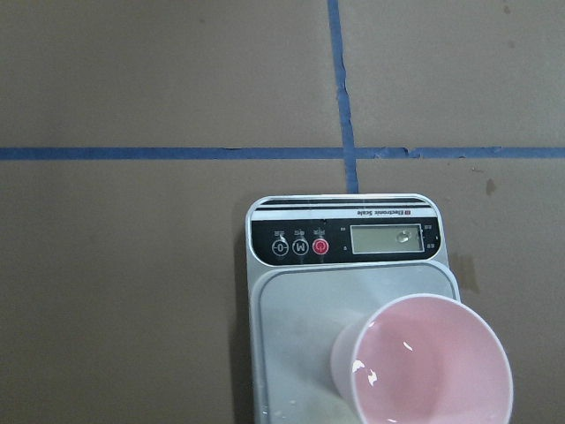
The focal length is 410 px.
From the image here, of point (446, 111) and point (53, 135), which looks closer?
point (53, 135)

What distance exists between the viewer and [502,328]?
342 mm

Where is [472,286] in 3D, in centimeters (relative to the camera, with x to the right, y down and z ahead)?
(16.1, 6.1, 34.8)

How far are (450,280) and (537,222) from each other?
0.383 feet

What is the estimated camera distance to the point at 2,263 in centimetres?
31.6

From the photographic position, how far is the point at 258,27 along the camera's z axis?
395 mm

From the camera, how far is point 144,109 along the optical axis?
1.183ft

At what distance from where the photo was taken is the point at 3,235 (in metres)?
0.321

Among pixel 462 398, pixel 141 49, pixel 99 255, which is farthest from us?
pixel 141 49

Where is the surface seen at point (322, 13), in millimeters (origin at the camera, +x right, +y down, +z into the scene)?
(39, -199, 407)

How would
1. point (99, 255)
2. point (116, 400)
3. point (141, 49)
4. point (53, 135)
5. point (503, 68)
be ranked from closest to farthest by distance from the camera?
point (116, 400) < point (99, 255) < point (53, 135) < point (141, 49) < point (503, 68)

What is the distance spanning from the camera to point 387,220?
331 millimetres

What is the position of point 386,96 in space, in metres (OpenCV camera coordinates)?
(0.098, -0.111, 0.389)

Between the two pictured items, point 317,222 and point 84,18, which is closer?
point 317,222

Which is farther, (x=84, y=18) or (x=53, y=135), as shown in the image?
(x=84, y=18)

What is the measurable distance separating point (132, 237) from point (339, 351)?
0.183 metres

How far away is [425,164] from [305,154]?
111mm

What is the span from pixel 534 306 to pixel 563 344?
0.123ft

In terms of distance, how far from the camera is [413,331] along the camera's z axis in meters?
0.290

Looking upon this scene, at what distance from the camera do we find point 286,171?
1.176 ft

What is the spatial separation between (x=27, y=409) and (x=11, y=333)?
0.056 meters

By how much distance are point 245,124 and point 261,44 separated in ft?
0.279

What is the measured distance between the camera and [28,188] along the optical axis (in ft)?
1.090
